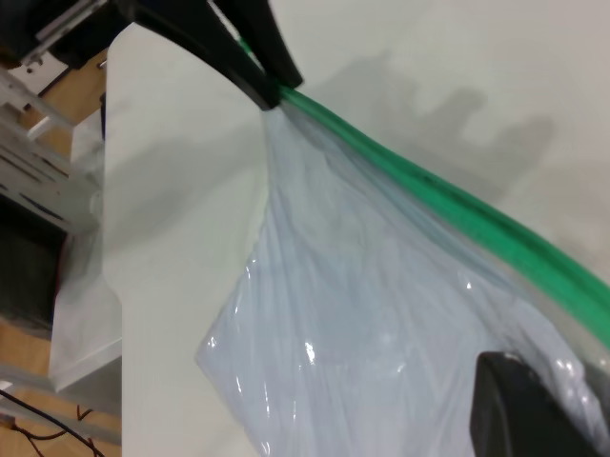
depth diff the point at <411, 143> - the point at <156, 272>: -9.7cm
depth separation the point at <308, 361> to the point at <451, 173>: 6.4cm
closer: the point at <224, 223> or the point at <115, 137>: The point at <224, 223>
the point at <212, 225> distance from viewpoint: 45.8cm
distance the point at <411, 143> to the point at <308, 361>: 16.7cm
